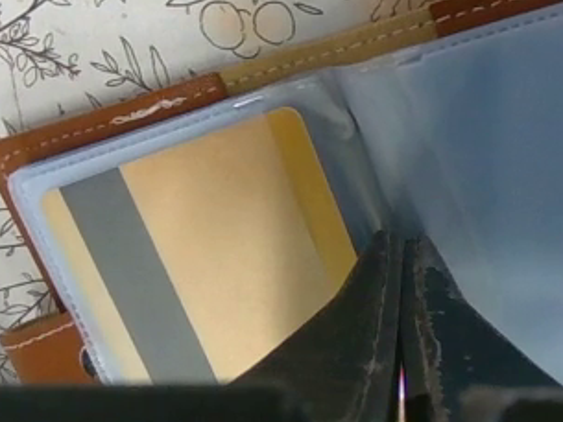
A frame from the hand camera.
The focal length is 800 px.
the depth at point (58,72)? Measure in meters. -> Roughly 0.170 meters from the viewpoint.
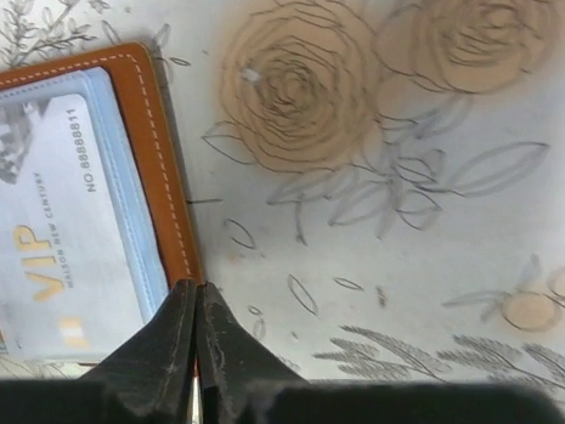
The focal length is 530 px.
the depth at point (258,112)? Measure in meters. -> Roughly 0.136 meters from the viewpoint.
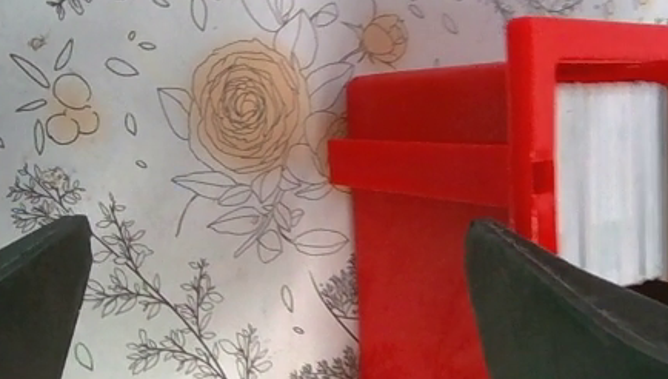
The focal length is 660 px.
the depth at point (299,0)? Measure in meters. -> Roughly 0.198 meters from the viewpoint.
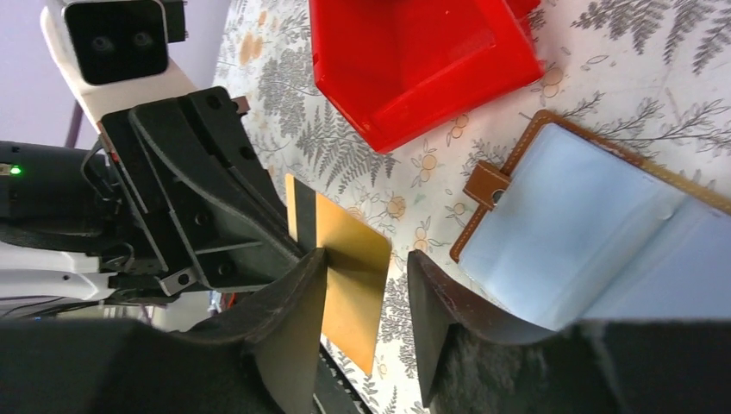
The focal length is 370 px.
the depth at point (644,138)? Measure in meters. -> Roughly 0.171 meters from the viewpoint.
